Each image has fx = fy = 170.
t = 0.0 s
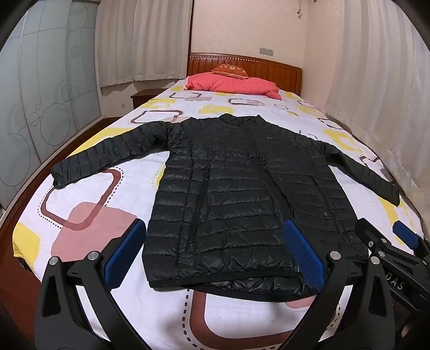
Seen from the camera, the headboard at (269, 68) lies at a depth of 1.551 m.
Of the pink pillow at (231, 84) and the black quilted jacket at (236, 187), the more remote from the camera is the pink pillow.
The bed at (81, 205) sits 0.296 m from the camera.
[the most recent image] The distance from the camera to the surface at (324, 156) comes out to 0.505 m.
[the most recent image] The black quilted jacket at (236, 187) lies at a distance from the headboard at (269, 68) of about 1.817 m.
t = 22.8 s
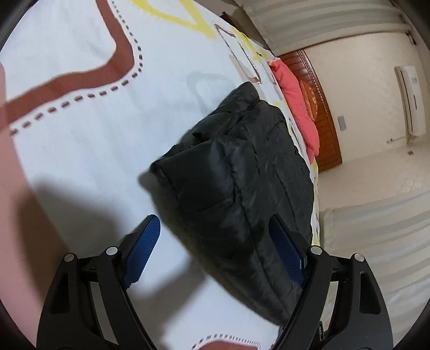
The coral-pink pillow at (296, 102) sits 1.081 m from the camera.
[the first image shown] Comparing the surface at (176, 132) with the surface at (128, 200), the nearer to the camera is the surface at (128, 200).
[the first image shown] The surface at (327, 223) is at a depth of 0.297 m.
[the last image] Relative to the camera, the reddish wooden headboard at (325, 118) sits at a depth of 1.402 m.
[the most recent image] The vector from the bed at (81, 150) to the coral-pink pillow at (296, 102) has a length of 1.337 m.
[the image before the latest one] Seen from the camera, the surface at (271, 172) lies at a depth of 0.423 m.
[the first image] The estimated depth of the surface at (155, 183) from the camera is 0.380 m.
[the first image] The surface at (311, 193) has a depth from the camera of 0.368 m.
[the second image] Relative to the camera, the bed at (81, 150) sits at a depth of 0.083 m.
